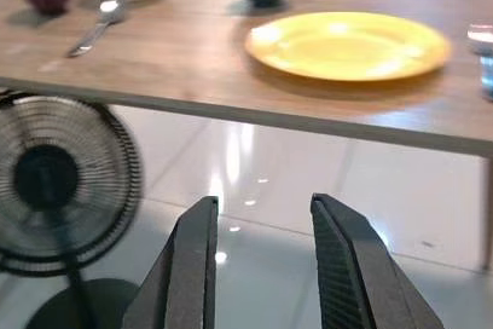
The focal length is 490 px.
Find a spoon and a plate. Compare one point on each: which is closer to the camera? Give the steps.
Spoon: at (110, 9), depth ≈ 70.1 cm
Plate: at (323, 45), depth ≈ 55.4 cm
Comparison: 55.4 < 70.1
Closer: plate
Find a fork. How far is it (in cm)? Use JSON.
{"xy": [486, 38], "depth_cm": 55.3}
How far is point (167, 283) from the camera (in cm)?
7.7
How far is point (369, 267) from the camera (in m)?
0.080
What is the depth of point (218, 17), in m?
0.693
